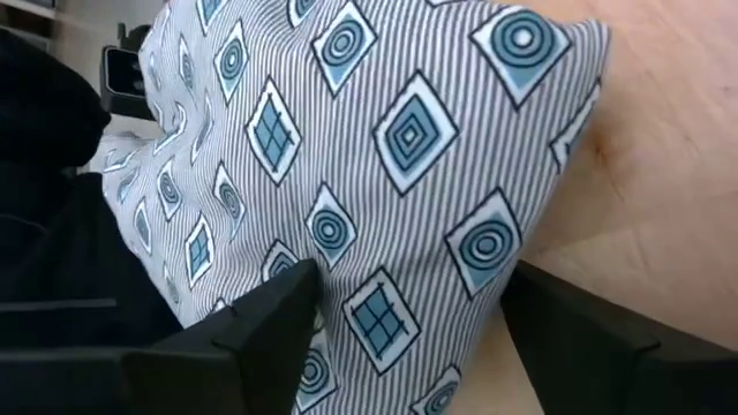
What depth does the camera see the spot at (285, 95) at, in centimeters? 9.8 cm
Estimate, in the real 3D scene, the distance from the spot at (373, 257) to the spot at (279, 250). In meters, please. 0.034 m
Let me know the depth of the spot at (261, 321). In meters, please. 0.067 m
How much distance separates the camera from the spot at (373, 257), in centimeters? 8.9 cm
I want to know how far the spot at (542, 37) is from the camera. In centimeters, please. 7.0 cm
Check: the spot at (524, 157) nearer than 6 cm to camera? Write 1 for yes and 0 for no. 0
